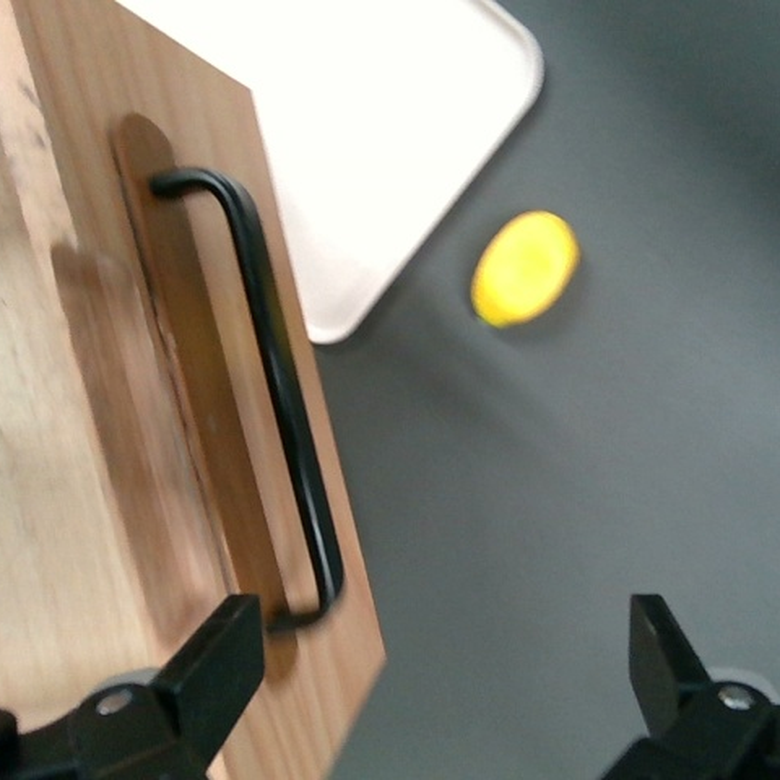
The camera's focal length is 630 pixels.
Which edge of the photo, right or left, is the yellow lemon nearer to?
right
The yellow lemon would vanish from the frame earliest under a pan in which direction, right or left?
left
